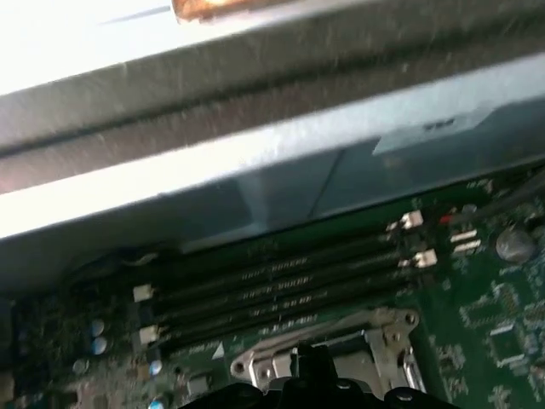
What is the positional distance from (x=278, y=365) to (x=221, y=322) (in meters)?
0.036

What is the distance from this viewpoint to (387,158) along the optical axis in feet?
0.340

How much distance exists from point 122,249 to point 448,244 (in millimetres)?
169

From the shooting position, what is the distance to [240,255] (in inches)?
7.36

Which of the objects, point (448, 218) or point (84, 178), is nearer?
point (84, 178)

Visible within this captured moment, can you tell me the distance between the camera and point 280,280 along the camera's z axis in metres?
0.183

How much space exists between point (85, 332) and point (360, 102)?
19.5 cm

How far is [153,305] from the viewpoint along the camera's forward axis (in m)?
0.170

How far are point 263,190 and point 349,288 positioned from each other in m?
0.100

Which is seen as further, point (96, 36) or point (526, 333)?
point (96, 36)

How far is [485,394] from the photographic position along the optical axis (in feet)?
0.565

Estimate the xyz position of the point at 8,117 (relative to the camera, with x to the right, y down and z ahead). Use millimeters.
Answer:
(-33, -11, 42)

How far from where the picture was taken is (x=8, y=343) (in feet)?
0.565

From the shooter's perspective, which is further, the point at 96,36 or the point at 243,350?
the point at 96,36

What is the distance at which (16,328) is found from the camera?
0.589 feet

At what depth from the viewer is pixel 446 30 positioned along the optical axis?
0.143 feet

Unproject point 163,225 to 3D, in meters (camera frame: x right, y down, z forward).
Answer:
(-0.043, 0.007, 0.131)

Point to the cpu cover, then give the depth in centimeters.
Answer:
(383, 327), 17.5 centimeters
